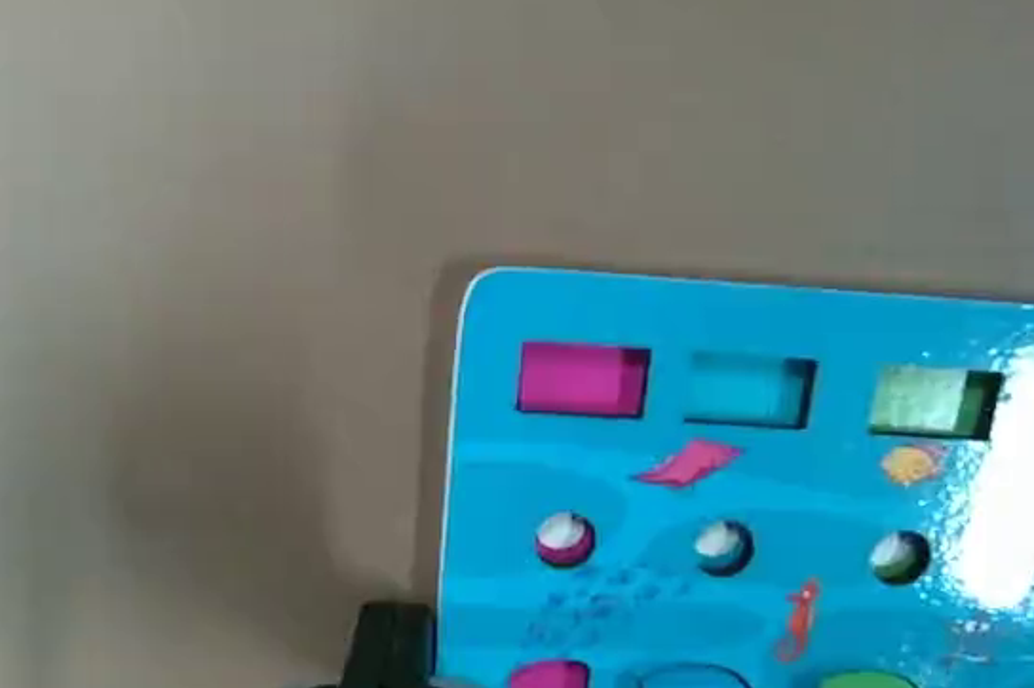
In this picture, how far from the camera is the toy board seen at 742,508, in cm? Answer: 14.5 cm
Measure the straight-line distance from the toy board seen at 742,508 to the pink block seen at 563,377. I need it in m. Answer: 0.045 m
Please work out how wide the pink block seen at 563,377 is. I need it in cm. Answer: 1.3 cm
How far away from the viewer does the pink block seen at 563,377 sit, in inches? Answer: 5.5 in
